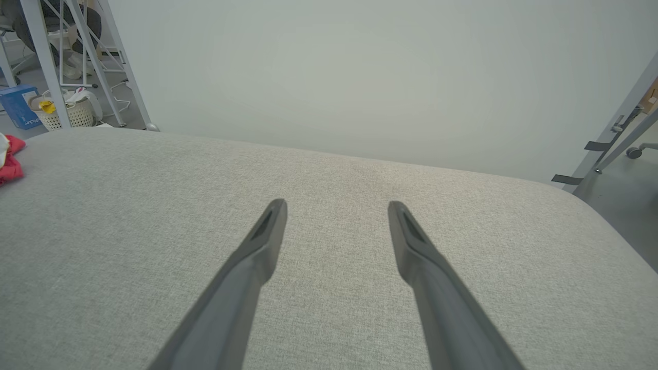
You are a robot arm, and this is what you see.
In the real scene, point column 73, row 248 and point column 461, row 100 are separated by 626 mm, point to point.
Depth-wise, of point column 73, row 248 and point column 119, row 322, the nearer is point column 119, row 322.
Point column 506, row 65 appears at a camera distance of 448 mm.
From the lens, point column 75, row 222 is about 269 mm away.
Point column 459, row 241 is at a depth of 280 mm.
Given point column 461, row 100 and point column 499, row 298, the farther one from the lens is point column 461, row 100.
